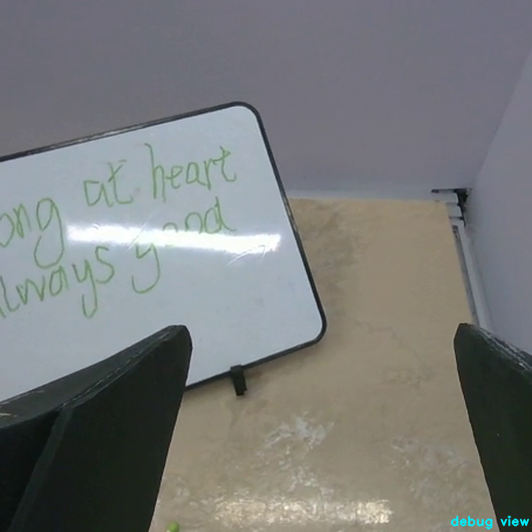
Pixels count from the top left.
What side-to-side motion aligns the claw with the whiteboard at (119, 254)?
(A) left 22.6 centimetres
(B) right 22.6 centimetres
A
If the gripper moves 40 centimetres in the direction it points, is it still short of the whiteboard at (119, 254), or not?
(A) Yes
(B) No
B
